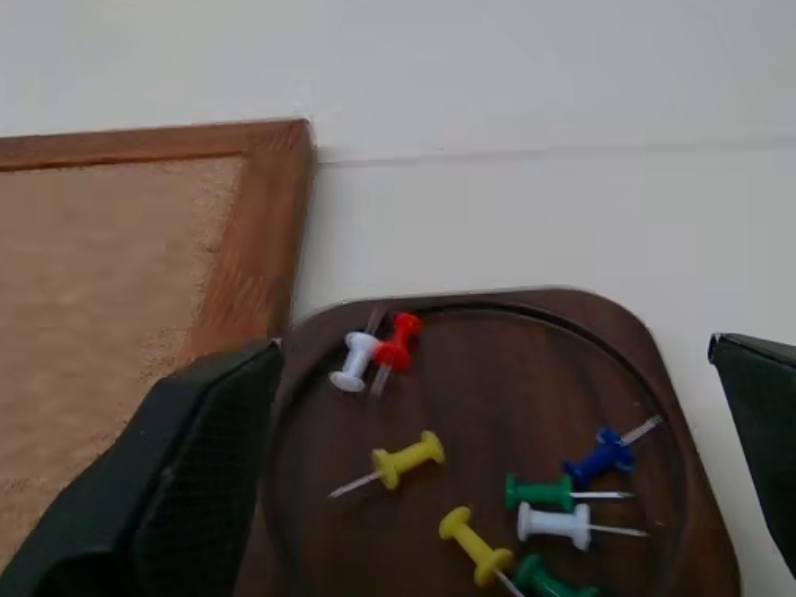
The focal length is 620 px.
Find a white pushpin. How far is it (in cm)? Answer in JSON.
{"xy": [346, 379], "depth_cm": 14.4}
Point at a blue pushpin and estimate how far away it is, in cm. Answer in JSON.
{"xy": [613, 455], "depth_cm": 13.1}
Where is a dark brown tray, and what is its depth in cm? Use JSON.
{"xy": [354, 593], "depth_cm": 11.6}
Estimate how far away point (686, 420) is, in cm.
13.9
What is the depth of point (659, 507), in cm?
12.3
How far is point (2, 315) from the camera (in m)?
0.16
